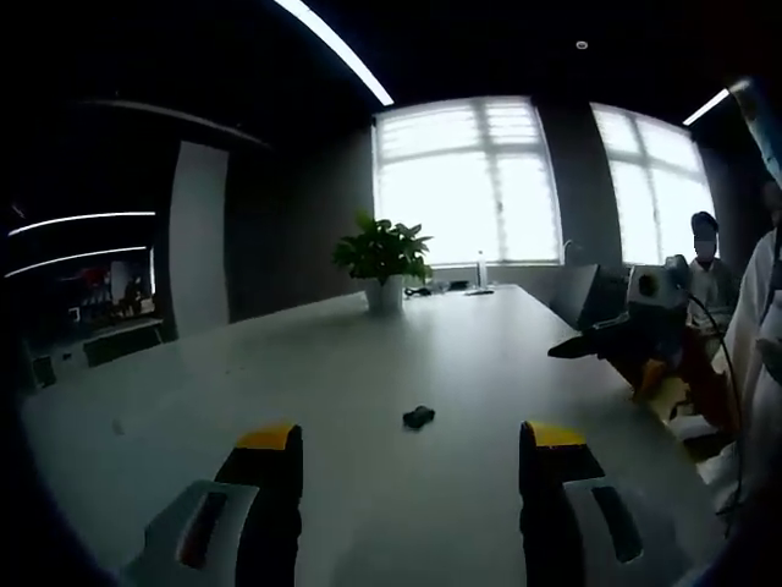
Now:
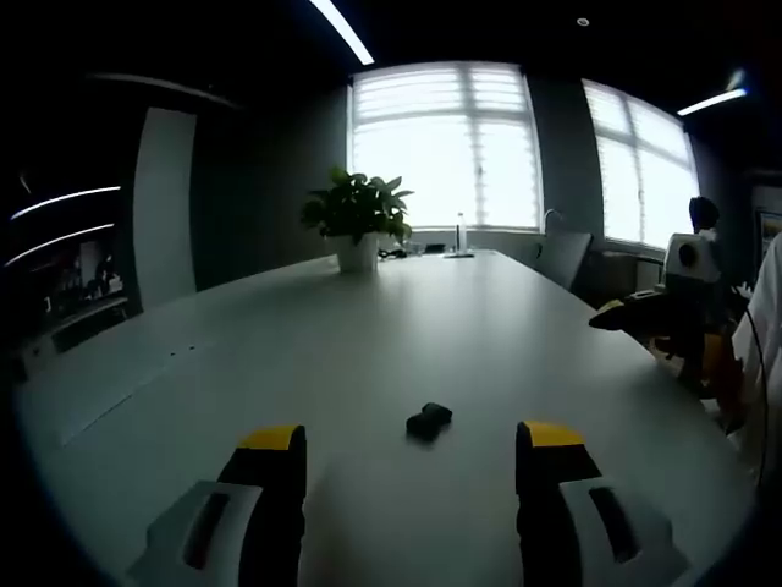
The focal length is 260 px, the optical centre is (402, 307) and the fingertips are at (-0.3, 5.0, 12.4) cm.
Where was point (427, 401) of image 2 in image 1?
[420, 405]
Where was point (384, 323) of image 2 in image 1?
[407, 352]
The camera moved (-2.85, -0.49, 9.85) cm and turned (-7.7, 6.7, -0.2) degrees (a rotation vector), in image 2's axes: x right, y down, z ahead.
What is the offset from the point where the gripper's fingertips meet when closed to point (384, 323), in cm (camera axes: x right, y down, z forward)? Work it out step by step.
Match in image 1: (407, 352)
Lens distortion: small
Without the rotation = (407, 352) rotated by (7.7, -6.7, 0.2) degrees = (377, 317)
Shift in x = 377 - 384 = -7 px, too small to triangulate
Depth ≈ 34.4 cm
Right of the camera = (x - centre x) * depth / focal length = (384 - 402) * 34.4 / 260 = -2.4 cm
Down from the camera = (y - centre y) * depth / focal length = (323 - 307) * 34.4 / 260 = 2.1 cm
Offset = (right, down, depth) - fingertips = (-2.4, 2.1, 34.4) - (-0.3, 5.0, 12.4) = (-2.1, -2.9, 22.0) cm
If I closed now, would that point be between the fingertips? no
